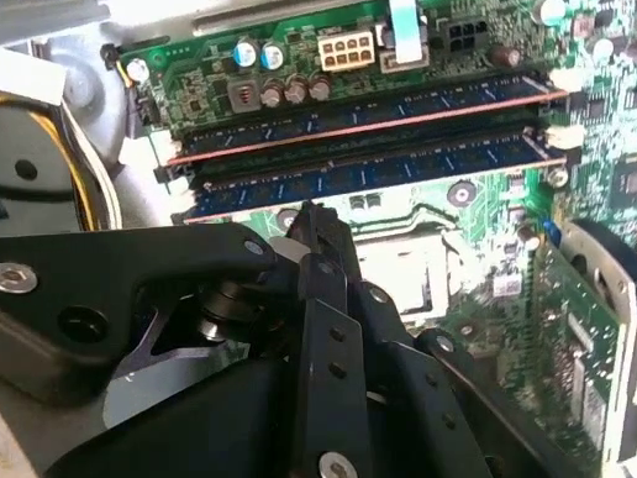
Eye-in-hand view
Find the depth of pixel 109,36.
About 7.4 in.
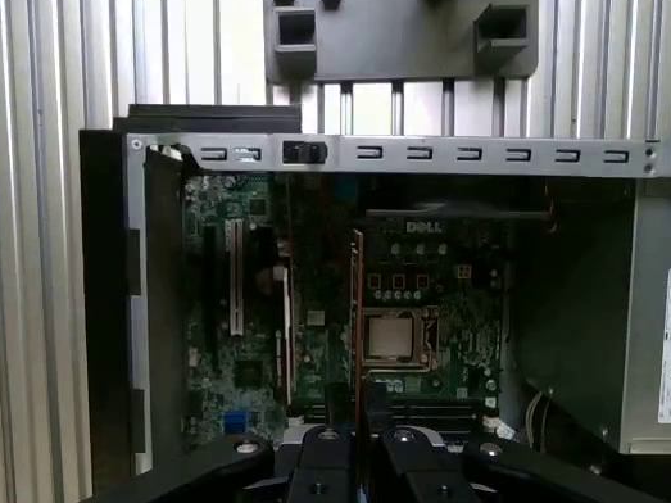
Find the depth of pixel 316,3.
About 14.8 in.
